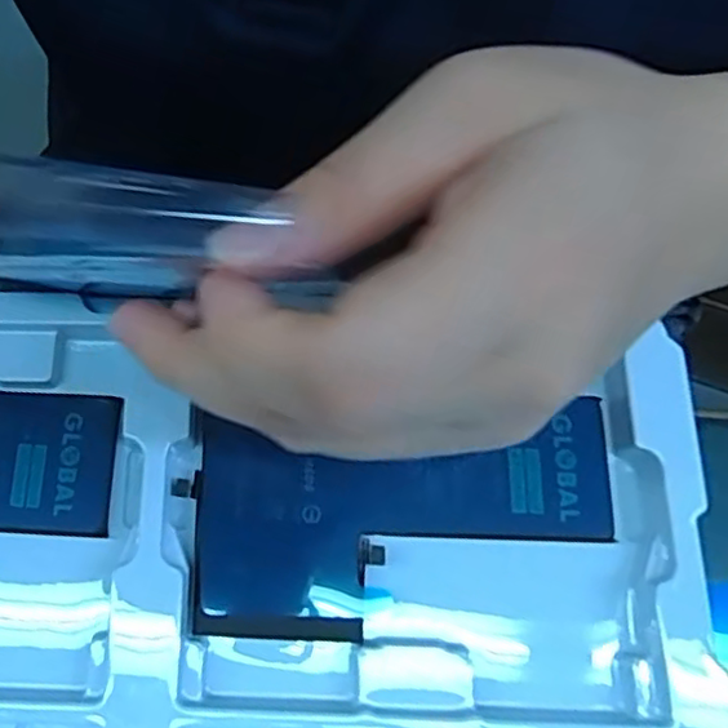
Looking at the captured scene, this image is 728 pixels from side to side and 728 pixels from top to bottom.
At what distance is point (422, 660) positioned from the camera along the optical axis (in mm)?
197

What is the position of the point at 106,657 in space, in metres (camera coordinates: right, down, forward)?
(-0.067, 0.074, 0.184)

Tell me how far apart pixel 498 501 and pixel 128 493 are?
10.0 centimetres

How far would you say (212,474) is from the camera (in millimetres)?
204

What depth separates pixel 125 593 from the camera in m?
0.187

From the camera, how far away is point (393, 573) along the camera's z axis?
0.665 feet

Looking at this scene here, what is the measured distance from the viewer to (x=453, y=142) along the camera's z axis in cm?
14.5

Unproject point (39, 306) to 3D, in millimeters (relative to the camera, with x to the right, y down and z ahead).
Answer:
(-95, -17, 204)

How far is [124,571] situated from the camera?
0.188 meters

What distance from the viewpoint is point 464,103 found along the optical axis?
148mm

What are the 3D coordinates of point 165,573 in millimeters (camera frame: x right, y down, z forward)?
(-53, 54, 190)

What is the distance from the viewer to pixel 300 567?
0.200 metres

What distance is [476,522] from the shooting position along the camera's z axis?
0.209m
